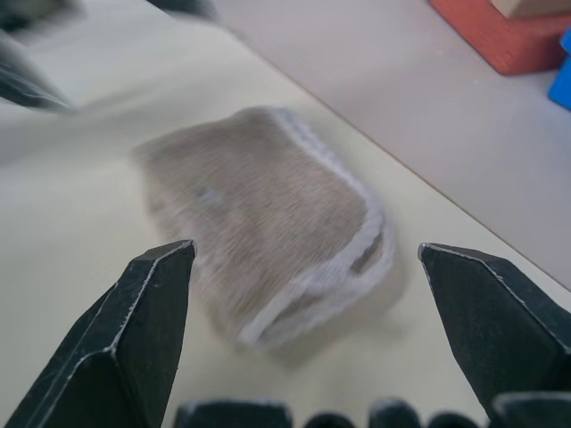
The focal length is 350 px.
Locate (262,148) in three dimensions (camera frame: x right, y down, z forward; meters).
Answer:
(-0.013, -0.048, 0.258)

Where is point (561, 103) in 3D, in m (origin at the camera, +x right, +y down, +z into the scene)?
(0.258, -0.101, 0.320)

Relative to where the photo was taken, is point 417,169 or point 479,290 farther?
point 417,169

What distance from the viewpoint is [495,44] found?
34.2 cm

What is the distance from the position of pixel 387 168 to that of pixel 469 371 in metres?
0.20

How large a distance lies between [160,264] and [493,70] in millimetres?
406

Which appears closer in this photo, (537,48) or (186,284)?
(186,284)

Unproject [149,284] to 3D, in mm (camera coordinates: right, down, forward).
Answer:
(-26, 14, 69)

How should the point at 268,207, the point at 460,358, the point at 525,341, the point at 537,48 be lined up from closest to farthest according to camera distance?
the point at 525,341, the point at 460,358, the point at 268,207, the point at 537,48

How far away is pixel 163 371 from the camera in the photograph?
73mm

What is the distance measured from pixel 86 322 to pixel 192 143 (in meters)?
0.21

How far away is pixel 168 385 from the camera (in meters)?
0.07

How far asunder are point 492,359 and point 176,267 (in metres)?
0.07

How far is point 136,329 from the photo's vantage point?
6.2 centimetres

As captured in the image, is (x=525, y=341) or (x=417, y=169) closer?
(x=525, y=341)

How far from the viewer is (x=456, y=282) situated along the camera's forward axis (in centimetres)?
8.5

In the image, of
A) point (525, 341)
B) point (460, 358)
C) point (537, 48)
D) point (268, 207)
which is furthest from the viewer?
point (537, 48)

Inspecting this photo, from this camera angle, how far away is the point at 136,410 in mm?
61

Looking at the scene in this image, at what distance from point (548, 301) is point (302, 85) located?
294 mm

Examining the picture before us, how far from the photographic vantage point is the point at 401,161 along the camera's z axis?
0.27 meters

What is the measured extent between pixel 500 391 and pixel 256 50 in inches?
14.13

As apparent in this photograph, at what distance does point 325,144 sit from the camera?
27.0 cm

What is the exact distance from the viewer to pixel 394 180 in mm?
254
